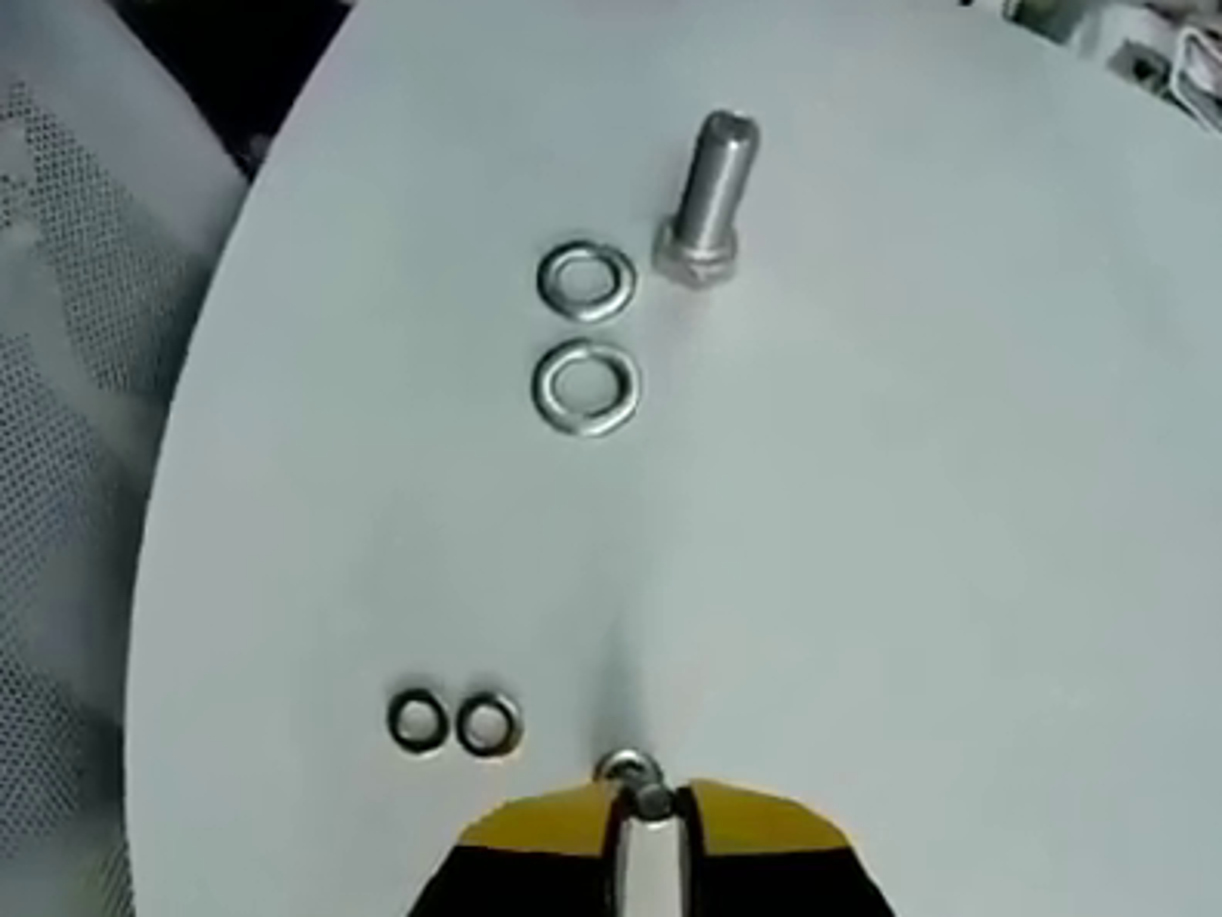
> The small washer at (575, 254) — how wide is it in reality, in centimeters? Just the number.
3.4
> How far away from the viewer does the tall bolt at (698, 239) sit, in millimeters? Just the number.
214
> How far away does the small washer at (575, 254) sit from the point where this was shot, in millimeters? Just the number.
228
